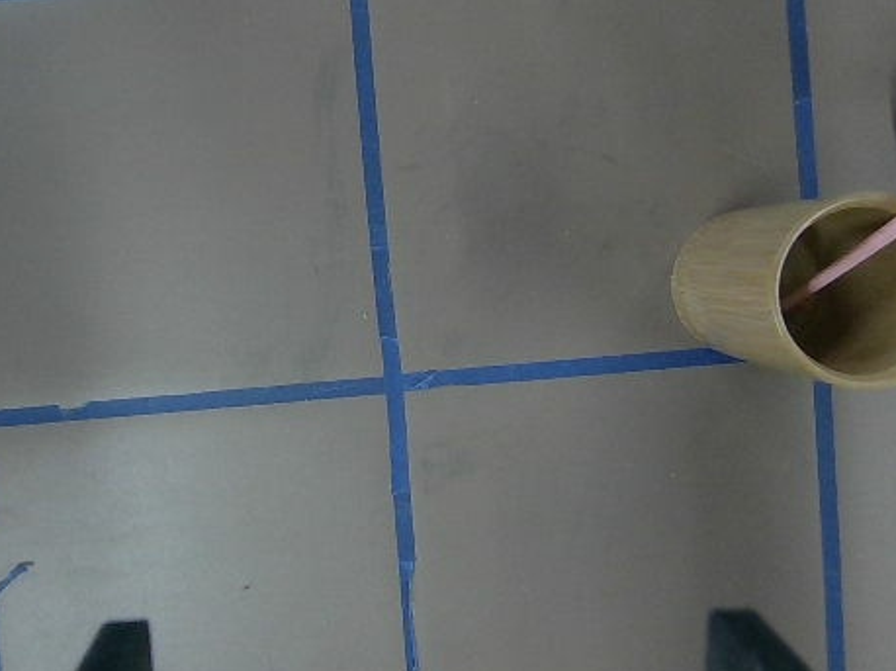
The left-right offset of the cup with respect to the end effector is 23 cm right.
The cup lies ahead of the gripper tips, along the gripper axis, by 27 cm.
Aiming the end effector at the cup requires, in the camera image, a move up.
